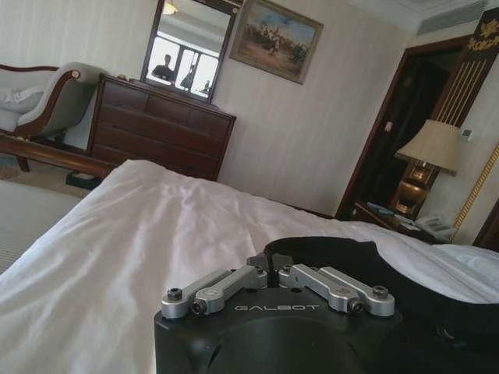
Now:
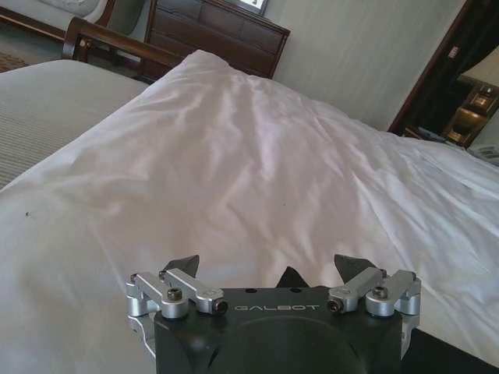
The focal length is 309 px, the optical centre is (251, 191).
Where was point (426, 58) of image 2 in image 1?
[365, 132]
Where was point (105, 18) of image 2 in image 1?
[46, 115]
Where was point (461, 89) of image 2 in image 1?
[401, 159]
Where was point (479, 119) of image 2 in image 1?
[420, 192]
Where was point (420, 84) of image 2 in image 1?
[364, 155]
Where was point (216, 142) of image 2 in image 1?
[89, 346]
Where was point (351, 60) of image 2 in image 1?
[298, 137]
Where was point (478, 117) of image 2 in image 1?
[419, 190]
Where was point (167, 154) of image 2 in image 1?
out of view
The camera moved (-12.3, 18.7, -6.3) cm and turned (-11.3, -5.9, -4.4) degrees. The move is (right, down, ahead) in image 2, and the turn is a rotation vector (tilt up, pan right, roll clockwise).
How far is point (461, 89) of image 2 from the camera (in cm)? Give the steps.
In image 1: (401, 159)
Lens distortion: small
Without the rotation = (401, 159) rotated by (11.3, 5.9, 4.4) degrees = (454, 106)
Disparity in y = 106 − 89 = 17 px
Pixels from centre = 106 − 191 = -85 px
Depth = (focal length × move down − pixels from centre × move ahead) / disparity = (309 × 18.7 − (-85) × (-6.3)) / 17 = (5778.3 − 535.5) / 17 = 5242.8 / 17 = 308.4 cm
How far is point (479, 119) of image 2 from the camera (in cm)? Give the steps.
In image 1: (420, 192)
Lens distortion: small
Without the rotation = (420, 192) rotated by (11.3, 5.9, 4.4) degrees = (469, 144)
Disparity in y = 144 − 119 = 25 px
Pixels from centre = 144 − 191 = -47 px
Depth = (focal length × move down − pixels from centre × move ahead) / disparity = (309 × 18.7 − (-47) × (-6.3)) / 25 = (5778.3 − 296.1) / 25 = 5482.2 / 25 = 219.3 cm
